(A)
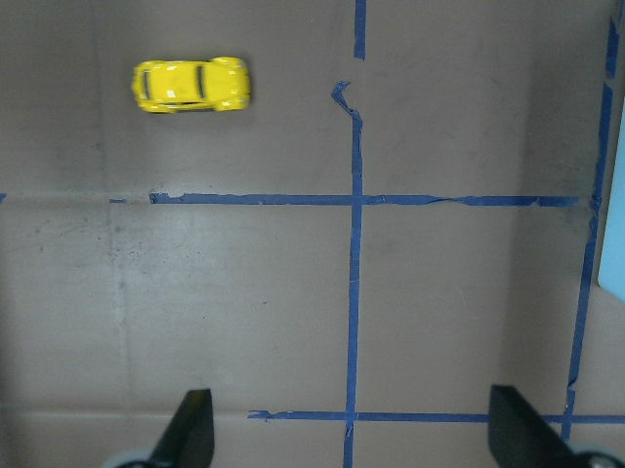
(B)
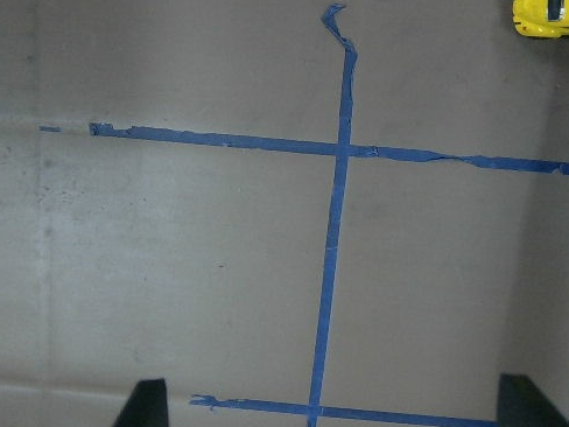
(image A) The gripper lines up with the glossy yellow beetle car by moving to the left.
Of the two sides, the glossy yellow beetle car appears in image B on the right.
